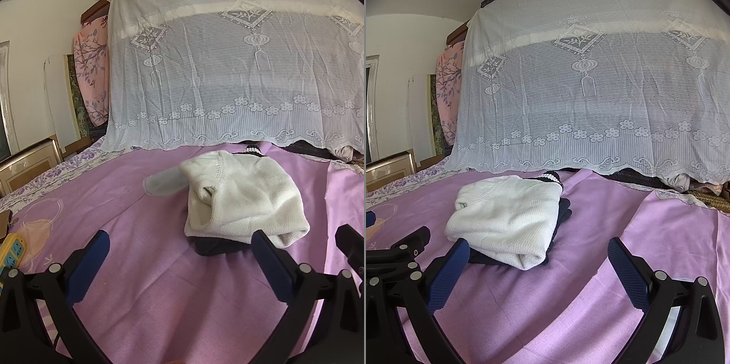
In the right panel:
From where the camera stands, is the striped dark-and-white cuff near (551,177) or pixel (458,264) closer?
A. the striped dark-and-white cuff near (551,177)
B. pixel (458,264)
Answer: B. pixel (458,264)
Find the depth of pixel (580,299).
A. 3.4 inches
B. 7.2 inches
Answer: B. 7.2 inches
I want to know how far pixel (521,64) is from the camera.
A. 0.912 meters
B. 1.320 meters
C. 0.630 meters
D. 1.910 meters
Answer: C. 0.630 meters
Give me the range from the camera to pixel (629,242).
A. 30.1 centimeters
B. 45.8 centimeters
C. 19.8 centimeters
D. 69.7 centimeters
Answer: A. 30.1 centimeters
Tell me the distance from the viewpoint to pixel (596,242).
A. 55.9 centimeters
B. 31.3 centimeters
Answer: B. 31.3 centimeters
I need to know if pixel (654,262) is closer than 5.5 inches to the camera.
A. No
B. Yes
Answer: A. No
